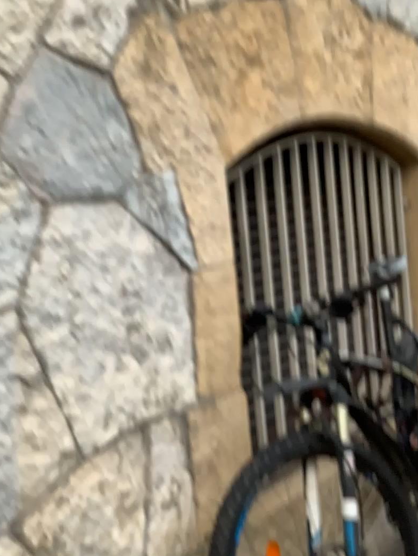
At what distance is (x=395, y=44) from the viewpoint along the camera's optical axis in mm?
3222

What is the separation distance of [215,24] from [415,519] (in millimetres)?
1476

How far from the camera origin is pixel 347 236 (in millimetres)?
3101

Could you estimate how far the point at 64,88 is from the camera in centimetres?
186

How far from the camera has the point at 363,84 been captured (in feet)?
9.90

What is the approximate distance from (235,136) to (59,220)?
71cm

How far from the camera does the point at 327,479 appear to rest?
241 centimetres

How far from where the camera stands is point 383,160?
3.29 meters

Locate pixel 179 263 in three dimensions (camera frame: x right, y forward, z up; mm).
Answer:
(-75, 2172, 36)

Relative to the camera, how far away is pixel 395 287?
3167 mm

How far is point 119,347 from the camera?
6.58 ft

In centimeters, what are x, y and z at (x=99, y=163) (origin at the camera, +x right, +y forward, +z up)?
(-25, 195, 26)

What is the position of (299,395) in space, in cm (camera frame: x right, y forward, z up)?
(26, 250, -34)

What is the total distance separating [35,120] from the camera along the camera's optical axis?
180 cm

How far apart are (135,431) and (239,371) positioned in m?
0.38

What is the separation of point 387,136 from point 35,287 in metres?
1.82

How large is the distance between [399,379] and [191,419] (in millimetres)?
899
